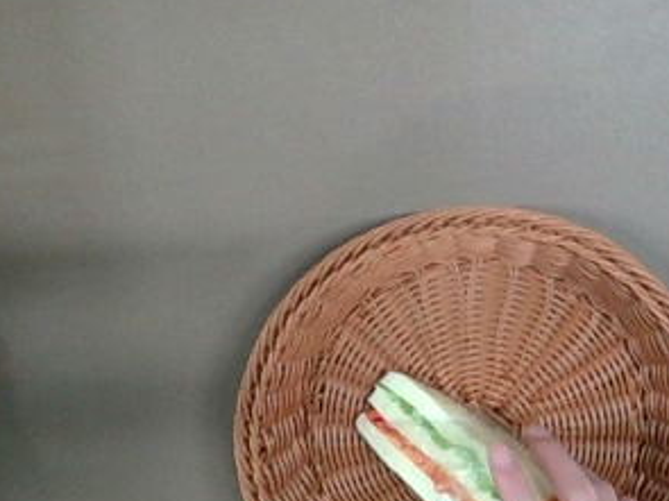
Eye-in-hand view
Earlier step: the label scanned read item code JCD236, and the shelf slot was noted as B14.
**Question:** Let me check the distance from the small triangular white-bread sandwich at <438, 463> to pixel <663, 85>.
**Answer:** 265 millimetres

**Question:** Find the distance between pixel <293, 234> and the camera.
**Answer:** 566 millimetres

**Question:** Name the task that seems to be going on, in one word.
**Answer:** Placing

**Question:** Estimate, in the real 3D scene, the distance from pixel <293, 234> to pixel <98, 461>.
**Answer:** 210 millimetres

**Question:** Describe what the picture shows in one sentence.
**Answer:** A hand holds a wrapped sandwich with green and red-orange filling over a round reddish-brown wicker basket on a plain grey surface.

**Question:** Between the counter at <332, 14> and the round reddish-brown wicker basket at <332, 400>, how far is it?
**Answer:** 243 millimetres

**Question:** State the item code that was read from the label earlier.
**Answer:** Item code JCD236

